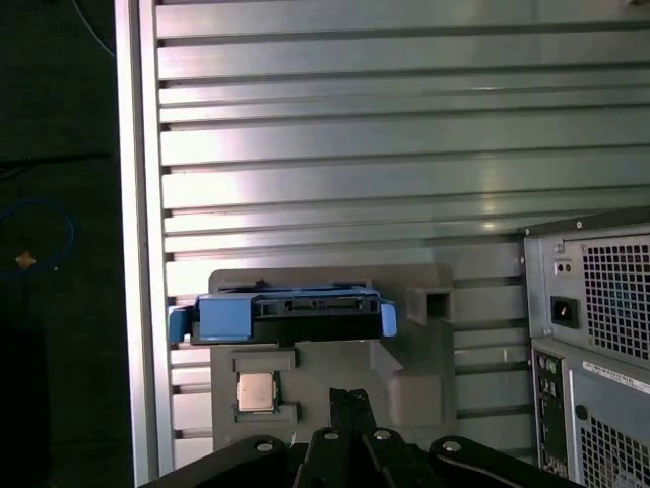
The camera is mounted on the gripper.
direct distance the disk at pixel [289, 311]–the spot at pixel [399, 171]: 210 millimetres
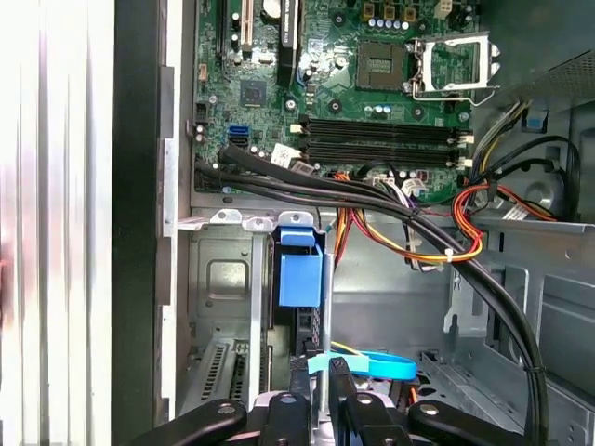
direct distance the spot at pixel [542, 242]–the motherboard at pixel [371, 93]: 180 millimetres
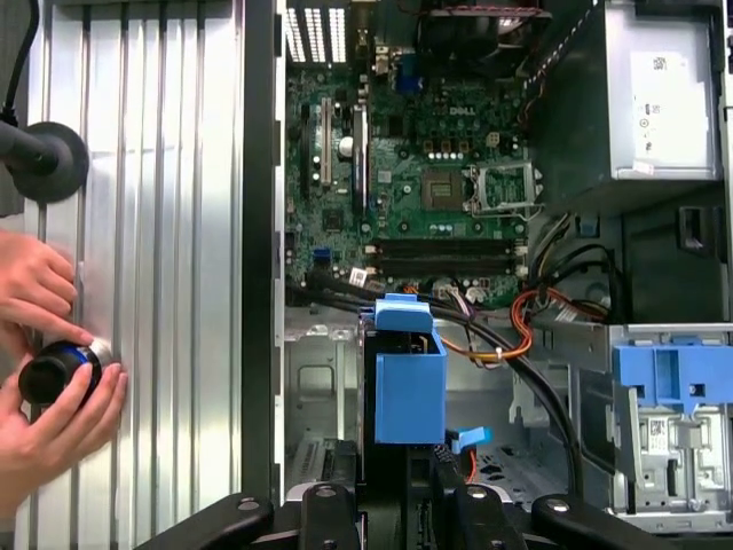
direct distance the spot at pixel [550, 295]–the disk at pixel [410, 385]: 332 millimetres
